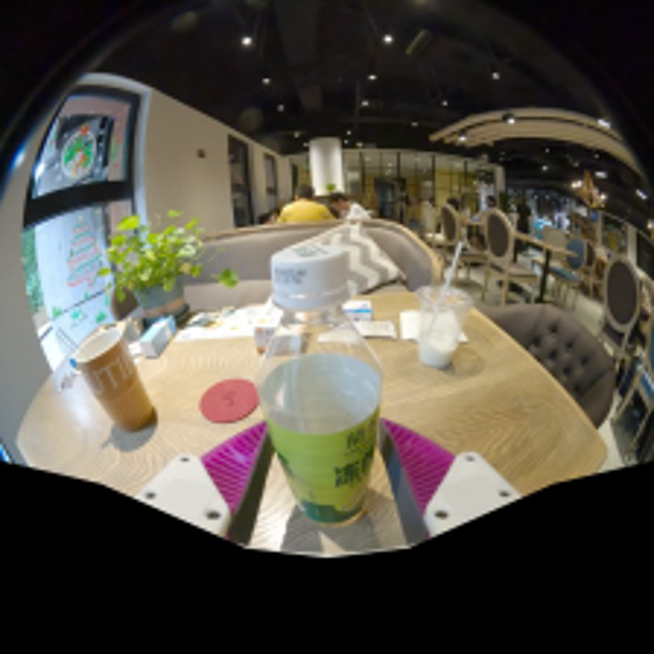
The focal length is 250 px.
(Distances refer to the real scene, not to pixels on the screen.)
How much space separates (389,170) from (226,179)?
4184 mm

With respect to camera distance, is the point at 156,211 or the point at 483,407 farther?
the point at 156,211

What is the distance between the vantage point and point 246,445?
112 millimetres

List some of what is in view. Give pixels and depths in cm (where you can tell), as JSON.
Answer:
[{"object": "white cap", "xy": [313, 278], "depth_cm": 8.9}, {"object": "potted plant", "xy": [147, 264], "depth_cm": 44.4}, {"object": "bottle", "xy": [325, 395], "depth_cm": 9.6}, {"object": "red coaster", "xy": [229, 401], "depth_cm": 32.2}, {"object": "brown paper cup", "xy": [112, 378]}, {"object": "clear glass", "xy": [442, 322]}]

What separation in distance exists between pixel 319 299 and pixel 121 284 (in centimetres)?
62.2

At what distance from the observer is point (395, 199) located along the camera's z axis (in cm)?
561.9

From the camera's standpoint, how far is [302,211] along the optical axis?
2.121 meters

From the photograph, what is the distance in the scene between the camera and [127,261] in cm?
45.0

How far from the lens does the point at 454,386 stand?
326 millimetres

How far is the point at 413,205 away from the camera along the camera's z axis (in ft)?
18.480

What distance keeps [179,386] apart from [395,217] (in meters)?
6.409

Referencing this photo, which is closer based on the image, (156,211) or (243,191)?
(156,211)

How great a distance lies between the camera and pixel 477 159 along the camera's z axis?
4.507m

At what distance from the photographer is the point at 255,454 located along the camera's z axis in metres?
0.107

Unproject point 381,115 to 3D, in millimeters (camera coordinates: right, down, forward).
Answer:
(1017, -4079, 3565)

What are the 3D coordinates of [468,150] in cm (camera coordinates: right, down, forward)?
(350.0, -438.1, 444.1)

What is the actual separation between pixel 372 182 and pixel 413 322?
6.121 metres

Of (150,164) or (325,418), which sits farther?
(150,164)
